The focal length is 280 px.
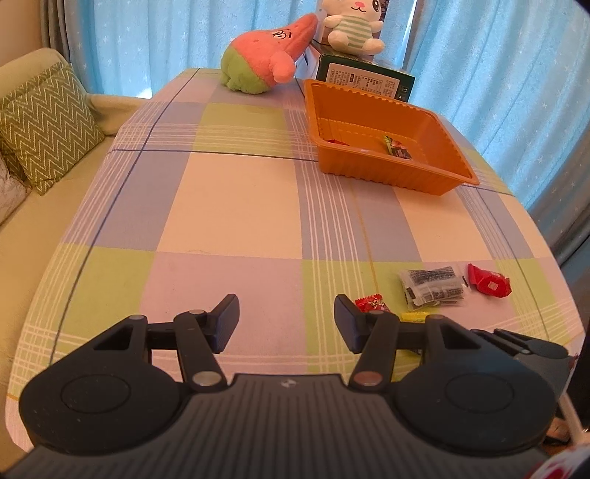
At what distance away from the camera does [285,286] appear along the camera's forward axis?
250 millimetres

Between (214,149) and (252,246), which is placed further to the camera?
(214,149)

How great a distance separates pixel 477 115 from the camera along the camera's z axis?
0.720m

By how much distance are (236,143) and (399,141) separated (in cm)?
30.5

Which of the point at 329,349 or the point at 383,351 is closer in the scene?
the point at 383,351

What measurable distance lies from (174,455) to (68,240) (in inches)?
11.60

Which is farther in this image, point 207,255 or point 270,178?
point 270,178

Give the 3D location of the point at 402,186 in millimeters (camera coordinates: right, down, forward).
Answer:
(170, -69, 386)

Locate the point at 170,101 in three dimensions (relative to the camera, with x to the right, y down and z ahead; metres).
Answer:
(-0.230, -0.257, 0.459)

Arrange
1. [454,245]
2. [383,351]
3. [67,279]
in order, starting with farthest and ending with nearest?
[454,245] > [67,279] > [383,351]

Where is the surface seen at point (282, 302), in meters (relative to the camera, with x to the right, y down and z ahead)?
(-0.006, 0.061, 0.239)

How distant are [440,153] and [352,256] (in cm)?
29.6

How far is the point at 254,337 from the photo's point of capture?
0.698 ft

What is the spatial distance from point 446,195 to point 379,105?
0.202 m

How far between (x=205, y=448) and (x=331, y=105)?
50.5cm

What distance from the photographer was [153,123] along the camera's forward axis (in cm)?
39.4

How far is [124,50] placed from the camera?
788 millimetres

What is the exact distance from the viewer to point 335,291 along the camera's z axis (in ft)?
0.840

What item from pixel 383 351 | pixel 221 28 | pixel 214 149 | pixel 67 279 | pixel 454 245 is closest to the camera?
pixel 383 351

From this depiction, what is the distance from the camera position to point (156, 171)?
12.71 inches

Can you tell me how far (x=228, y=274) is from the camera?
248 millimetres

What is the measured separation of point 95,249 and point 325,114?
1.385ft

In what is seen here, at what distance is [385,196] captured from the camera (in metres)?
0.368
